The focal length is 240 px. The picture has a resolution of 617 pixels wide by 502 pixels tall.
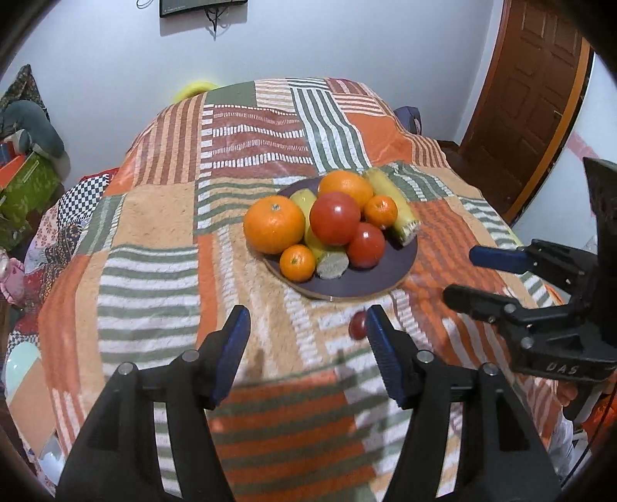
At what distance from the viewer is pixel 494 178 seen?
1.518 meters

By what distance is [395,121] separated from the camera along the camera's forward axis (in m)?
0.483

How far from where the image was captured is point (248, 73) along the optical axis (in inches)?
36.69

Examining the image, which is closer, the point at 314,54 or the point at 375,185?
the point at 375,185

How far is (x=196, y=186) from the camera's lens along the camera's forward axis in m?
0.325

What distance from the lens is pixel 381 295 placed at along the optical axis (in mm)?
225

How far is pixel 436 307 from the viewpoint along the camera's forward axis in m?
0.223

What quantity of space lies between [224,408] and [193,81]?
4.205 feet

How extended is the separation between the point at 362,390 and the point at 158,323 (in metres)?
0.206

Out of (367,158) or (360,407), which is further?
(367,158)

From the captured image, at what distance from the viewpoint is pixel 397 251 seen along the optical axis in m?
0.268

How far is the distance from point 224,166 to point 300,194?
0.160 metres

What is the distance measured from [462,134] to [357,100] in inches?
76.10

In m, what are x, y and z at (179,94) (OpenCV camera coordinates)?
(-0.641, -0.767, 0.863)

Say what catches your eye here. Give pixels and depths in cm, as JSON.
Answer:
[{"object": "dark flat plate", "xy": [358, 284], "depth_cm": 24.1}, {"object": "woven patchwork cloth", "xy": [154, 216], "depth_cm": 27.9}]

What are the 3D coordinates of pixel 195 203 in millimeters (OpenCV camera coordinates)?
(-162, -66, 310)

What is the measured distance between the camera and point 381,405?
0.162m

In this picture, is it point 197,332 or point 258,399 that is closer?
point 258,399
